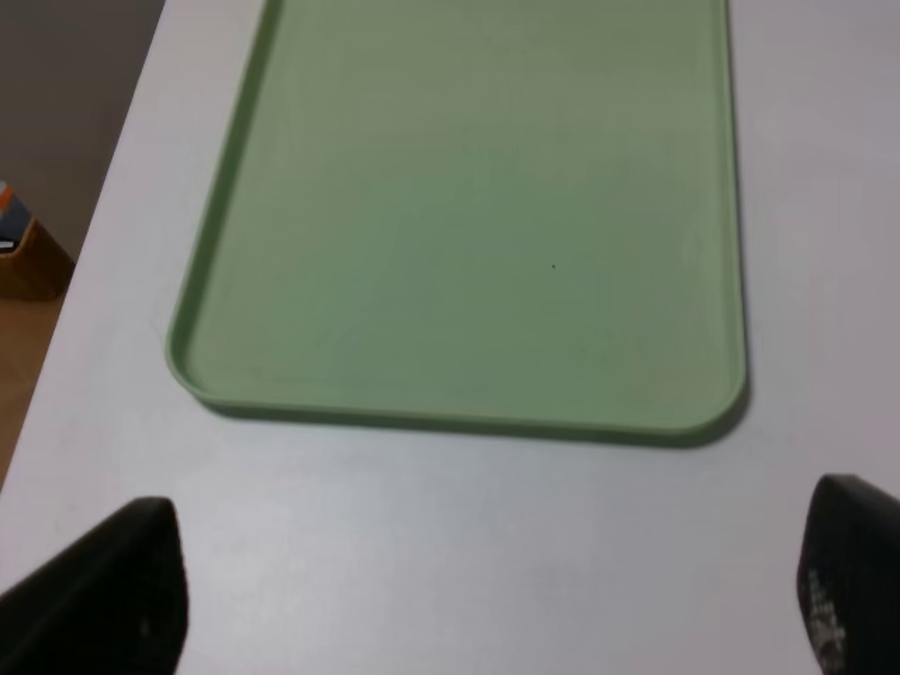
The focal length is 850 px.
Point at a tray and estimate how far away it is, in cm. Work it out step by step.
Location: (470, 221)
Edge pixels: (204, 220), (737, 220)
Size in pixels = 737 - 204 = 533 px
Real size ~ 27.0 cm
Depth = focal length * real size / size in pixels = 850 * 27.0 / 533 = 43.1 cm
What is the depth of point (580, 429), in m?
0.380
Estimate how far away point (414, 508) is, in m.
0.373
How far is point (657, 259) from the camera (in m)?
0.418
